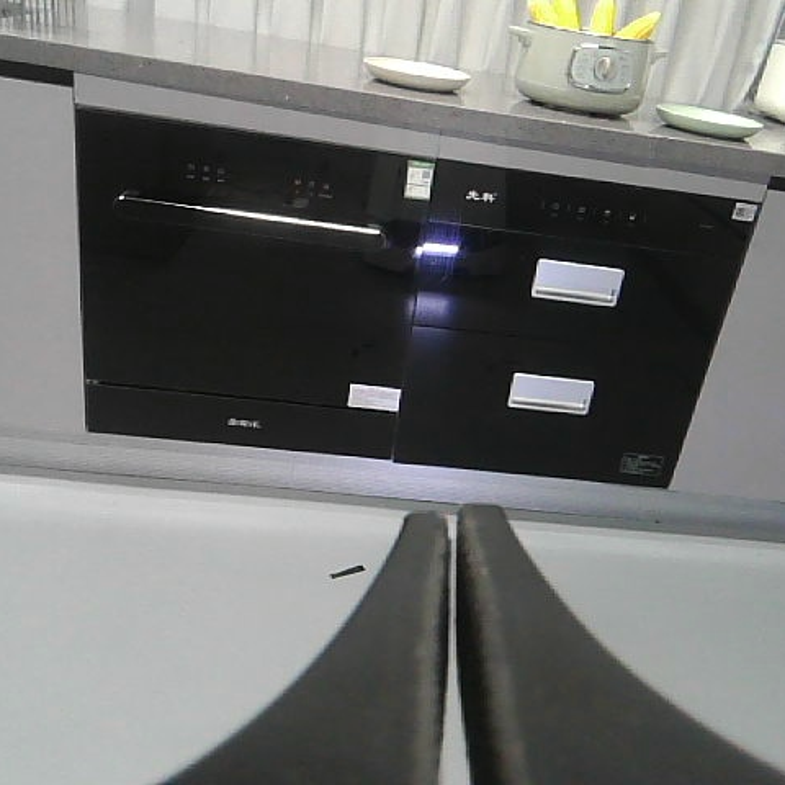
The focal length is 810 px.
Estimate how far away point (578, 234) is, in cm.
144.6
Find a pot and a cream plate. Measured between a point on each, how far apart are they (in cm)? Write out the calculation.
Pot: at (573, 69), depth ≈ 140.3 cm
Cream plate: at (412, 74), depth ≈ 138.7 cm
Gap across the image ≈ 27.5 cm
Depth gap = 140.3 − 138.7 = 1.6 cm
Distance = √(gap across the image² + depth gap²) = √(27.5² + 1.6²) = 27.5 cm
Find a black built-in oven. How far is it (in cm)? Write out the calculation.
Position in the image: (290, 293)
Edge pixels: (82, 269), (708, 355)
Size in the image = √((708 − 82)² + (355 − 269)²) = 632 px
Actual size ≈ 115.2 cm
Distance = focal length × actual size / size in the image = 810 × 115.2 / 632 = 147.6 cm
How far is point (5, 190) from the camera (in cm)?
133.3
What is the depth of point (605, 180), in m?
1.405
